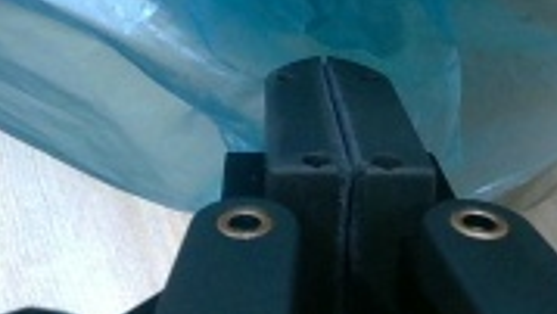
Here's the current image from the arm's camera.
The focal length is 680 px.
Find the distance between the spot at (70, 253) and the camera. Answer in meters. Answer in a sentence.
Along the camera's viewing axis, the spot at (70, 253) is 0.266 meters out.
If I'm looking through this camera, how far away is the spot at (51, 172)? Answer in meters. Answer in a sentence.
In camera coordinates, the spot at (51, 172) has a depth of 0.280 meters.
What distance is the spot at (300, 194) from the camera at? Answer in meters. Answer in a sentence.
The range from the camera to the spot at (300, 194) is 0.082 meters.
Say the depth of the spot at (163, 237). Answer in meters. Answer in a sentence.
From the look of it, the spot at (163, 237) is 0.265 meters from the camera.
distance from camera to the spot at (191, 303)? Answer in meters. Answer in a sentence.
The camera's distance to the spot at (191, 303) comes out to 0.063 meters.
The spot at (387, 138) nearer to the lens than the spot at (70, 250)? True or false?
true
